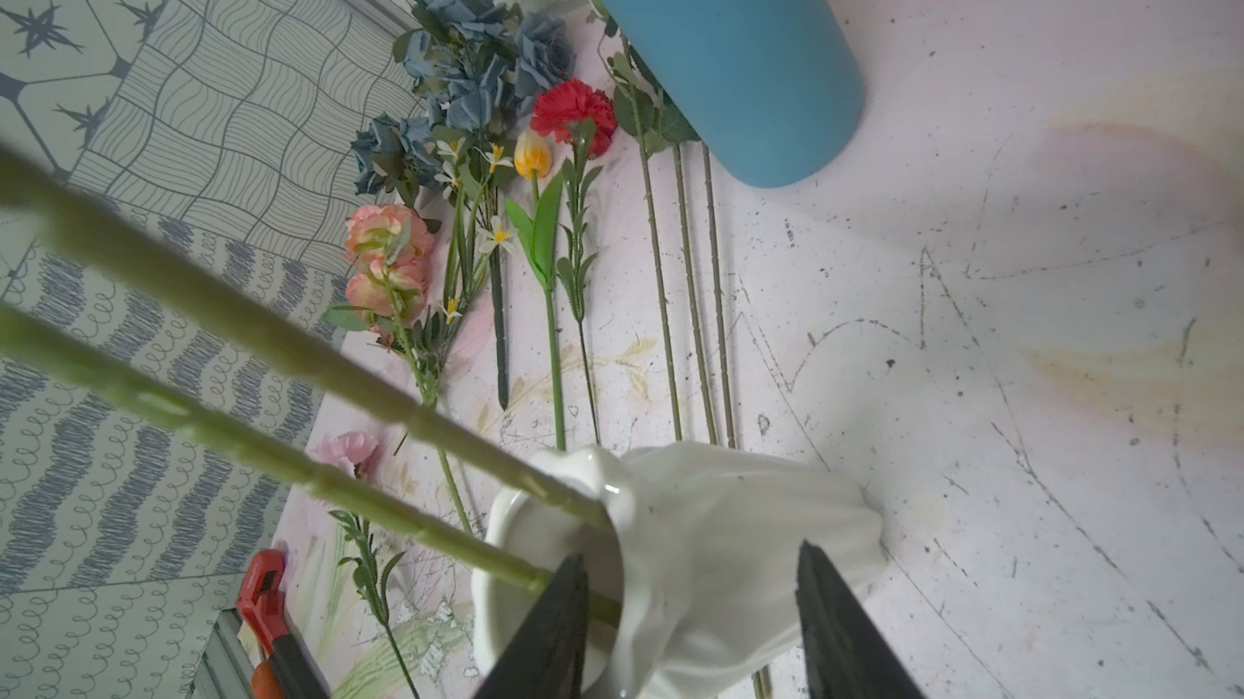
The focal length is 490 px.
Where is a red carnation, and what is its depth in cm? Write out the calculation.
Position in the image: (576, 107)
Edges: (538, 98), (615, 130)
Size in the image = √((615 − 538)² + (130 − 98)²) = 83 px
Physical size ≈ 6.4 cm
Distance = focal length × physical size ÷ size in the image = 490 × 6.4 ÷ 83 = 37.8 cm
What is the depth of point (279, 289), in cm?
60.3
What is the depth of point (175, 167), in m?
0.53
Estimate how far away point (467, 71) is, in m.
0.49
